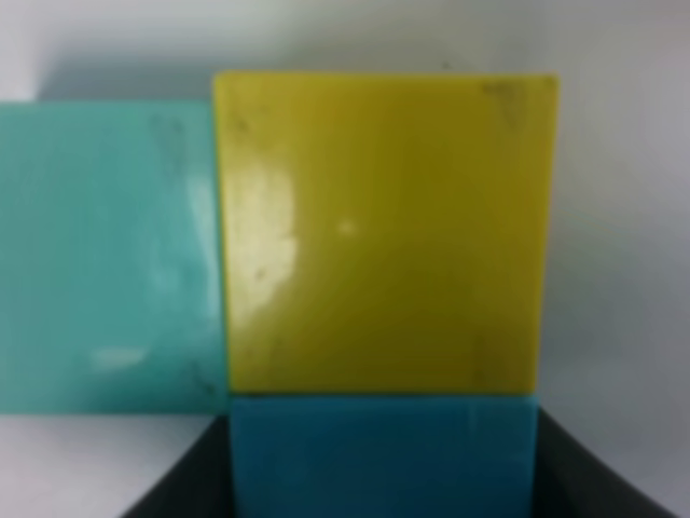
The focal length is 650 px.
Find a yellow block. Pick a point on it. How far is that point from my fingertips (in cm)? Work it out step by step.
Where the fingertips would meet: at (367, 430), depth ≈ 12.0 cm
Yellow block: at (383, 231), depth ≈ 7.9 cm
Forward = object depth - fingertip depth = 7.9 - 12.0 = -4.1 cm
Right of the fingertips ≈ 0.0 cm
Down from the fingertips ≈ -3.5 cm
Total distance = √(forward² + right² + down²) = √((-4.1)² + 0.0² + (-3.5)²) = 5.4 cm
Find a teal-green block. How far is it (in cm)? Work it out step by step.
Location: (109, 254)
Edge pixels: (113, 101), (113, 412)
Span in the image = 412 - 101 = 311 px
Real span ≈ 4.1 cm
Depth = focal length · real span / span in the image = 650 · 4.1 / 311 = 8.6 cm
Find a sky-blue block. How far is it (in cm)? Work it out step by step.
Location: (383, 454)
Edge pixels: (232, 456), (534, 456)
Span in the image = 534 - 232 = 302 px
Real span ≈ 4.0 cm
Depth = focal length · real span / span in the image = 650 · 4.0 / 302 = 8.6 cm
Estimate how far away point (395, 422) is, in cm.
8.4
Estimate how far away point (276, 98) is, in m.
0.08
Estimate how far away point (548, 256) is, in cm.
12.1
